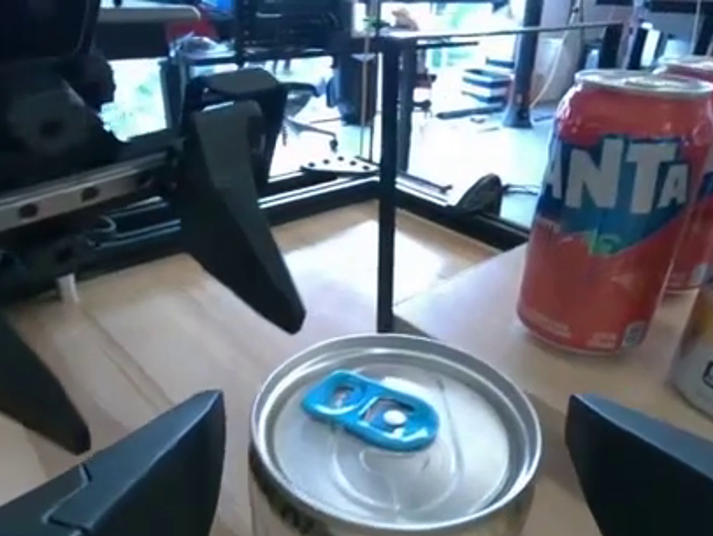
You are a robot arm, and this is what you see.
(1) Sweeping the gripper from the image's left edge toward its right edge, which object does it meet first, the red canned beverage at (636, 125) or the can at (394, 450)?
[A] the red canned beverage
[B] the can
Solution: B
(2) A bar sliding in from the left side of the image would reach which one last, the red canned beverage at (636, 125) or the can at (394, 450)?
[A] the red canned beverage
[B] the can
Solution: A
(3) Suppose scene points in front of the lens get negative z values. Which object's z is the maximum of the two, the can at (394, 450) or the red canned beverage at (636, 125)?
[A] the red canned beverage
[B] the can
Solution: B
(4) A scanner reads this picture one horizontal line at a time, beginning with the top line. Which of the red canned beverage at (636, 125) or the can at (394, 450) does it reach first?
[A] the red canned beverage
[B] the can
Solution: A
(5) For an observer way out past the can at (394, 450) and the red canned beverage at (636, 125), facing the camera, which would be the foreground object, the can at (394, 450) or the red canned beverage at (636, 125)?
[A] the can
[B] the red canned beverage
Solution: B
